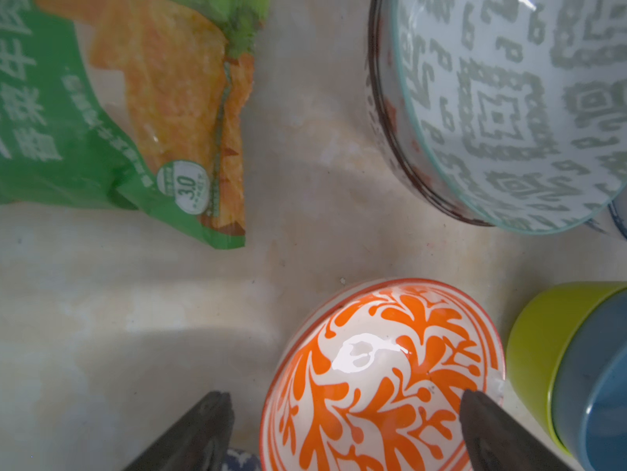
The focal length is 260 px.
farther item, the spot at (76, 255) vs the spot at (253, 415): spot at (253, 415)
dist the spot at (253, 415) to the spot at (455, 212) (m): 0.151
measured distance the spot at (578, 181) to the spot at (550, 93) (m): 0.043
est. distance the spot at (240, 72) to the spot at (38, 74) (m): 0.057
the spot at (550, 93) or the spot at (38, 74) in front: spot at (38, 74)
